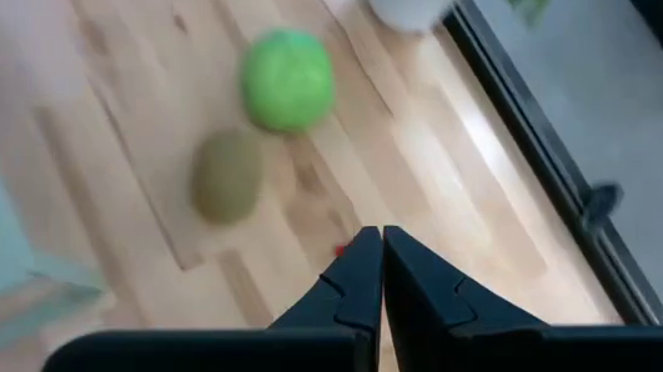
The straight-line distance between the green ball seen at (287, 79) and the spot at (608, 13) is 99.1 in.
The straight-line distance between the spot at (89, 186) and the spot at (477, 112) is 14.6 in.
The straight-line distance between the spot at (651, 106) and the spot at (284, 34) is 93.2 in.
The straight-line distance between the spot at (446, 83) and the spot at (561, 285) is 9.5 in.
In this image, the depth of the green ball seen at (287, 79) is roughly 11.7 in.
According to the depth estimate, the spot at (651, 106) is 77.5 in from the camera.
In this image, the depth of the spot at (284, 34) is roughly 12.3 in.
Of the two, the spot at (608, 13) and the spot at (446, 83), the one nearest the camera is the spot at (446, 83).
